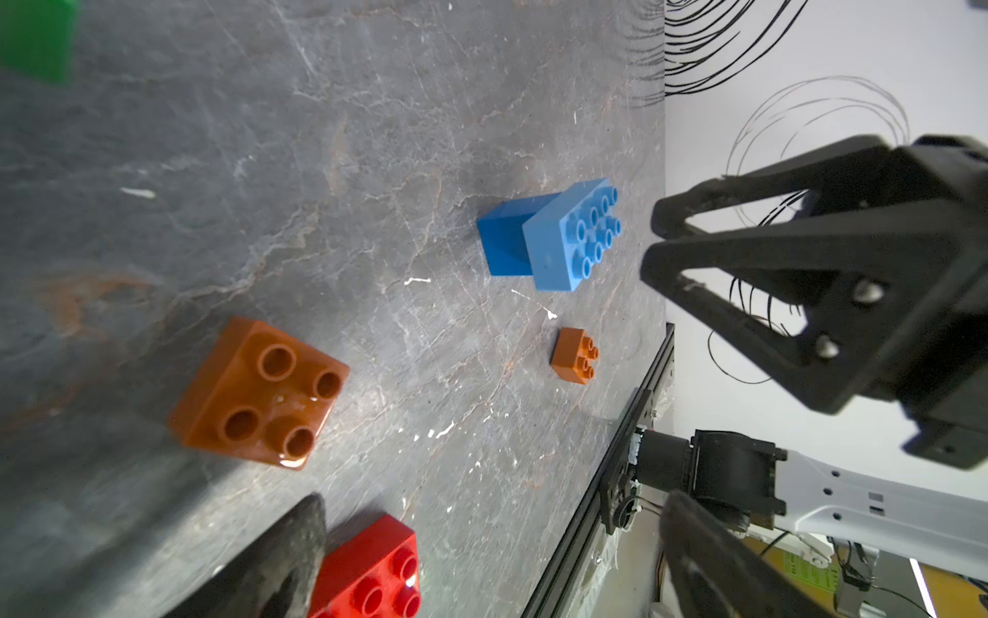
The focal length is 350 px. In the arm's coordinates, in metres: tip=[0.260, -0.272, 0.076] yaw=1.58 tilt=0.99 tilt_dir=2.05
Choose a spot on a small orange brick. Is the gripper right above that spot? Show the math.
Small orange brick: pixel (259, 400)
Spot straight below the gripper: (349, 442)
Error right in the picture: about -0.037 m
Error up in the picture: about 0.029 m
Picture right, in the arm's axes = (cos(yaw), sin(yaw)) = (cos(1.58), sin(1.58)) = (-0.009, 1.000)
Picture up, in the arm's axes = (-sin(yaw), cos(yaw)) = (-1.000, -0.009)
Move = error right * picture right + error up * picture up = -0.037 * (-0.009, 1.000) + 0.029 * (-1.000, -0.009) = (-0.029, -0.037) m
Goal = tip + move = (0.260, -0.272) + (-0.029, -0.037) = (0.231, -0.309) m
Distance to move = sqrt((-0.029)^2 + (-0.037)^2) = 0.047 m
Lined up (within 0.02 m)? 0.047 >= 0.02, so no
